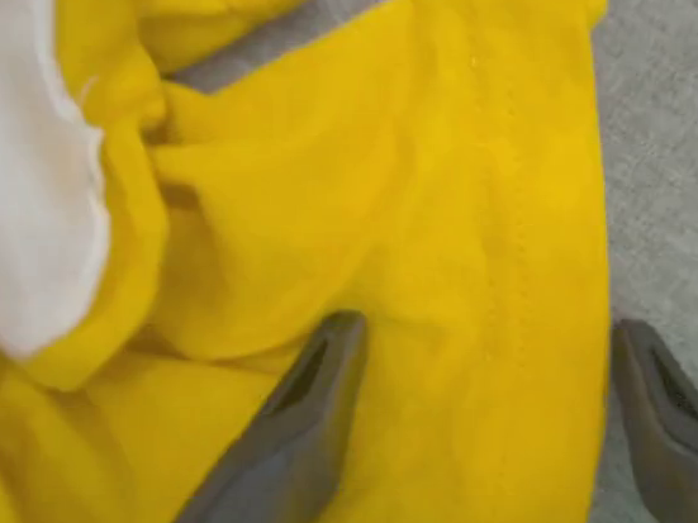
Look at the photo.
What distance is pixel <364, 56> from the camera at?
I'd say 10.6 cm.
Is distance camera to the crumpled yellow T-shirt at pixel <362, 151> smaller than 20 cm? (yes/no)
Yes
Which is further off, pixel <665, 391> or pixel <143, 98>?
Pixel <143, 98> is the more distant one.
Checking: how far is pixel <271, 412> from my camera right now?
Maybe 8.6 cm.
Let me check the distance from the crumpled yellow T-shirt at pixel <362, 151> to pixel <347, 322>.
Roughly 2.8 cm.
